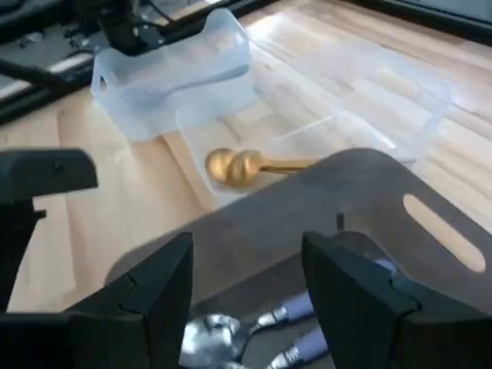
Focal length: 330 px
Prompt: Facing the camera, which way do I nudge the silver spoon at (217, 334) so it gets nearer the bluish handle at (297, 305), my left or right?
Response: left

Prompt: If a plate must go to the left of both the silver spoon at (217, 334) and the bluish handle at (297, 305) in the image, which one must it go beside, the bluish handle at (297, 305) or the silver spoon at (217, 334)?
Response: the silver spoon

